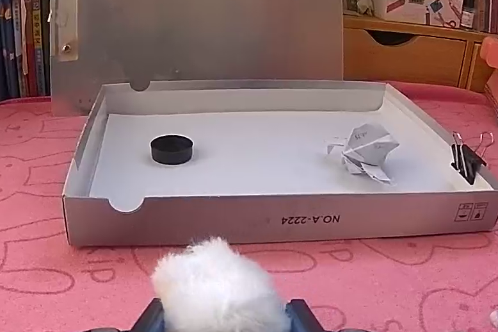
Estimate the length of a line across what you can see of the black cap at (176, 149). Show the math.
True size: about 3.3 cm
Endpoints: (150, 149), (192, 149)
Size in the image = 192 - 150 = 42 px
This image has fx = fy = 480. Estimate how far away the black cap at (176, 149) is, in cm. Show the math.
Distance = focal length * true size / size in the image = 480 * 3.3 / 42 = 37.7 cm
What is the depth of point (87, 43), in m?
0.461
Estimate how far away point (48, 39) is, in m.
0.481
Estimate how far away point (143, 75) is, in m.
0.485
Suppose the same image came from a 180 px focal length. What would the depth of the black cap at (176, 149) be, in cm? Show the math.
Distance = focal length * true size / size in the image = 180 * 3.3 / 42 = 14.1 cm
